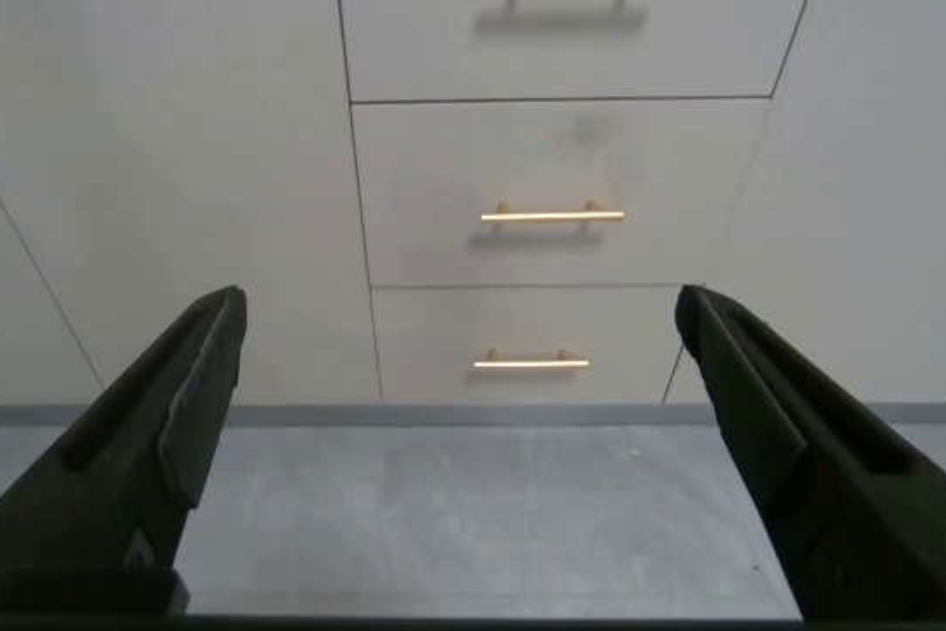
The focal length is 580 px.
### From where this photo was taken, how far away is the drawer at (645, 156) in centimeters? Tell me briefly.
Maybe 57.4 centimetres.

### What is the longest measurement of the drawer at (645, 156) in centimeters? Tell me briefly.
About 39.2 centimetres, I think.

